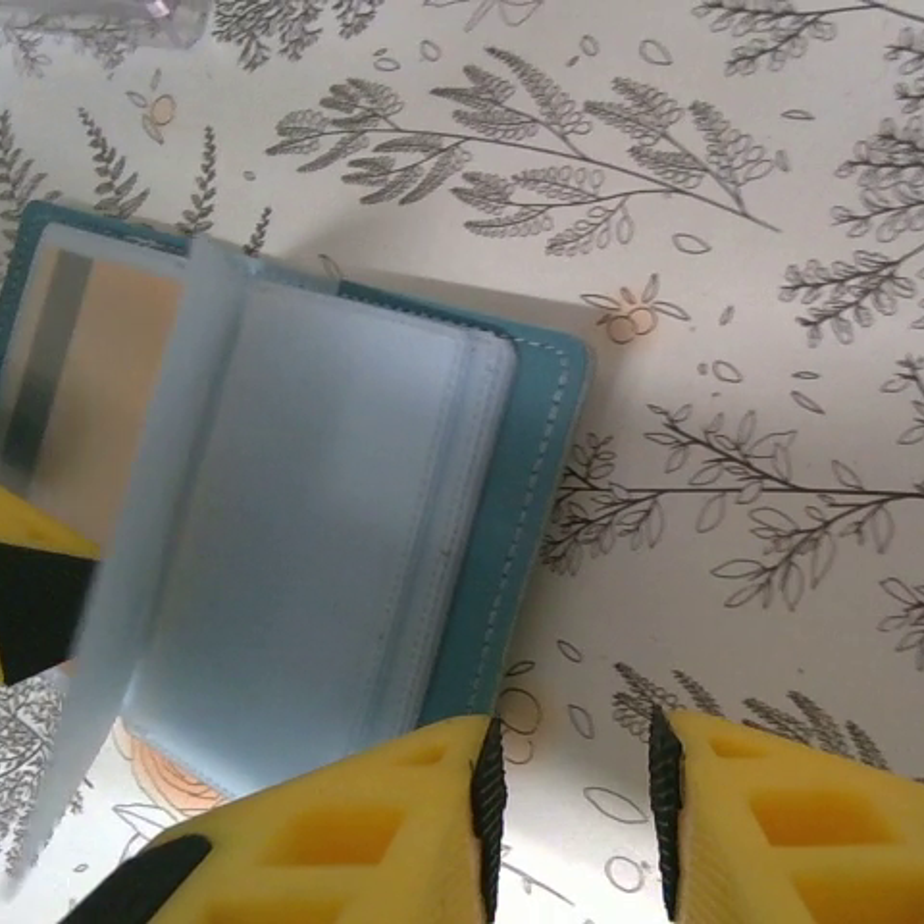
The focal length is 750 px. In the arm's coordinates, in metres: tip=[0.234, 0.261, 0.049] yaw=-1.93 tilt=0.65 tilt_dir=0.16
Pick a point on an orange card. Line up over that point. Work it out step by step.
Orange card: pixel (110, 357)
Where the gripper would land: (651, 695)
Offset right in the image ≈ -0.109 m
Offset up in the image ≈ 0.067 m
Image right, in the arm's axes = (cos(yaw), sin(yaw)) = (cos(-1.93), sin(-1.93)) = (-0.352, -0.936)
Image up, in the arm's axes = (-sin(yaw), cos(yaw)) = (0.936, -0.352)
Move = offset right × image right + offset up × image up = -0.109 × (-0.352, -0.936) + 0.067 × (0.936, -0.352) = (0.101, 0.078) m
Goal = tip + move = (0.234, 0.261) + (0.101, 0.078) = (0.335, 0.339) m
Distance to move = √(0.101² + 0.078²) = 0.128 m
Lined up to begin with (within 0.02 m)? 0.128 ≥ 0.02, so no
